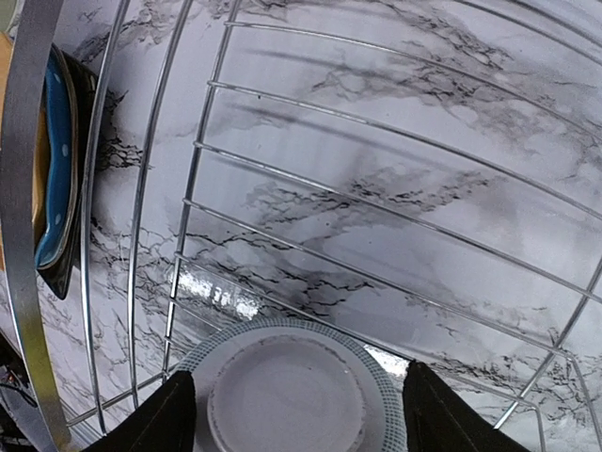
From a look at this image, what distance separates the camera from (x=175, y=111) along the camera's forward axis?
0.178 metres

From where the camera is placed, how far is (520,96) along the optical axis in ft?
0.379

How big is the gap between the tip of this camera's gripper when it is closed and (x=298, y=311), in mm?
82

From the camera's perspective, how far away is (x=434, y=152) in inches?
5.34

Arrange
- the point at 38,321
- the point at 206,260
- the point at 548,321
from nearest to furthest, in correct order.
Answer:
the point at 38,321 → the point at 548,321 → the point at 206,260

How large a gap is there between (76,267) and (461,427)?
0.301 meters

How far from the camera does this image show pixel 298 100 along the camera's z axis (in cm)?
15.2

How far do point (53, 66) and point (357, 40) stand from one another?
0.189 m

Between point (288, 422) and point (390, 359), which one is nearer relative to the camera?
point (288, 422)

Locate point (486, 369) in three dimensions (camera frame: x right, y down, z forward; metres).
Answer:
(0.106, 0.080, 0.145)

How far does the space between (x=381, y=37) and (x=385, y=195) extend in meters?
0.076

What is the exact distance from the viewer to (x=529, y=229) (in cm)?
12.6

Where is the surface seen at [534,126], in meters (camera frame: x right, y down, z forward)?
(0.111, -0.044, 0.116)

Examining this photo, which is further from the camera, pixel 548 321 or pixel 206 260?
pixel 206 260

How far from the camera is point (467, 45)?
0.119m

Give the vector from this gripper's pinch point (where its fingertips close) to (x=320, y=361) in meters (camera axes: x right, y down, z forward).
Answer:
(0.005, -0.012, -0.007)

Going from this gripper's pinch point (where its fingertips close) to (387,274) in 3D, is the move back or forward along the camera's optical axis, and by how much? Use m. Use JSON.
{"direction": "forward", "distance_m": 0.061}

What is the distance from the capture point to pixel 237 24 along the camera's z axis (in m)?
0.154

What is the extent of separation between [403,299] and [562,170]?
102 mm

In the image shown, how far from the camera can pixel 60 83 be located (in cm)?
15.9

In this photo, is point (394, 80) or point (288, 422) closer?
point (288, 422)

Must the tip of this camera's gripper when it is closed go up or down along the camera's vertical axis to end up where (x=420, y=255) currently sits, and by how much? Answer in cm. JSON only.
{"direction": "up", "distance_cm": 3.6}

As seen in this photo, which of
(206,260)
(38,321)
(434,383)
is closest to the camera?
(434,383)

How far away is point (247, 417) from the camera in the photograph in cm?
7.8

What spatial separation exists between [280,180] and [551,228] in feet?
0.456

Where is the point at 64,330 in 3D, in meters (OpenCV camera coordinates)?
(-0.255, 0.118, 0.285)
